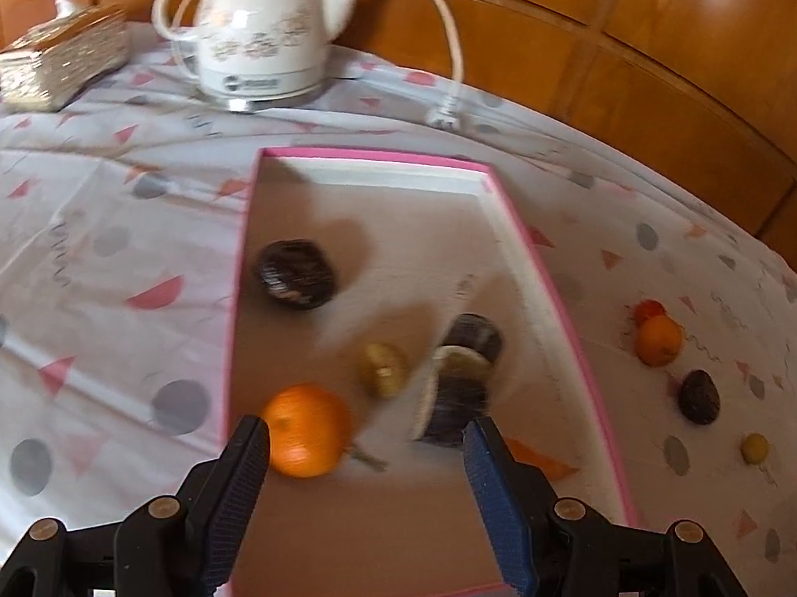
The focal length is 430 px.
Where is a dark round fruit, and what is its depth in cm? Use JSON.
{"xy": [296, 274], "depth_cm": 22.5}
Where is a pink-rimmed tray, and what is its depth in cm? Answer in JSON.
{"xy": [535, 259], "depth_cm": 26.7}
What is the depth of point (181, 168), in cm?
31.8
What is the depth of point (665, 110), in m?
0.394
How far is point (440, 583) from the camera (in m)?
0.162
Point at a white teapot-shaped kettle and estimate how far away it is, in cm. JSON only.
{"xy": [264, 25], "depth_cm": 33.3}
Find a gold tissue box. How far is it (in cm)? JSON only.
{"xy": [62, 57], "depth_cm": 35.0}
